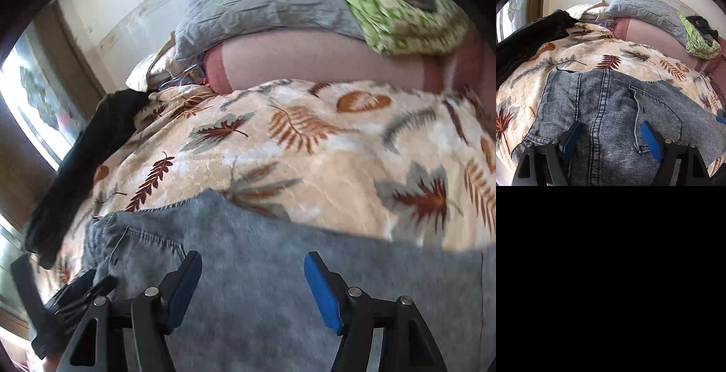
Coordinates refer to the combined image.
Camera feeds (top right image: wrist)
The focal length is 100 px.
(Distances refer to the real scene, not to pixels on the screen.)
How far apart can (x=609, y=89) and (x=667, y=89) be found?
0.172 m

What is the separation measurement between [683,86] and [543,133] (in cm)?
41.7

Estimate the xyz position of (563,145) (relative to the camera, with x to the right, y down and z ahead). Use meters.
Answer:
(-0.038, 0.042, 0.060)

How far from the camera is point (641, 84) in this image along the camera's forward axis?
0.180 meters

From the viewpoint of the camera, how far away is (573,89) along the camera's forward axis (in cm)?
12.9

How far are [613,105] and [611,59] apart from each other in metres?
0.210

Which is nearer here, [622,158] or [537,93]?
[622,158]

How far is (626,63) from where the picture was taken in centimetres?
29.0

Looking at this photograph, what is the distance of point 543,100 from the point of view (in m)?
0.116

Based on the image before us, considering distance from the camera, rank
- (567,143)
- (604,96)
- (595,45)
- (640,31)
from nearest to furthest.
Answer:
(567,143) → (604,96) → (595,45) → (640,31)

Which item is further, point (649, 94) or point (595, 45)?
point (595, 45)

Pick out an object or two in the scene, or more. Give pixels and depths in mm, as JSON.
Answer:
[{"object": "leaf-print blanket", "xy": [595, 53], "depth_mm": 300}]

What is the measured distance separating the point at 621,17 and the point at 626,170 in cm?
73.6

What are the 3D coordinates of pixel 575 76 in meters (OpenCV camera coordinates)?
(-0.056, -0.027, 0.141)

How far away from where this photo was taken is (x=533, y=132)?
3.23 inches

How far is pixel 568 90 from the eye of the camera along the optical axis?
0.420ft

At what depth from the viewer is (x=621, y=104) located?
4.70 inches

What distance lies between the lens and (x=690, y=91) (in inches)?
10.43
